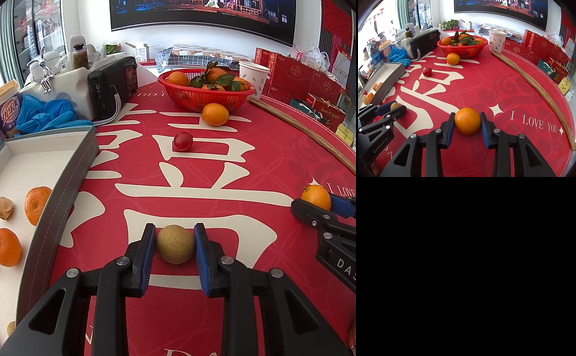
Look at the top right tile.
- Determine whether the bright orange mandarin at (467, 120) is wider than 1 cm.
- yep
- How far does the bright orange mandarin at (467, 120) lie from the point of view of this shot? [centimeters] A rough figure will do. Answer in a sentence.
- Seen from the camera, the bright orange mandarin at (467, 120) lies at a depth of 9 cm.
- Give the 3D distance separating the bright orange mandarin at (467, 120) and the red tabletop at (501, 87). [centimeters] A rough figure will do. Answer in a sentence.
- The Euclidean distance from the bright orange mandarin at (467, 120) to the red tabletop at (501, 87) measures 11 cm.
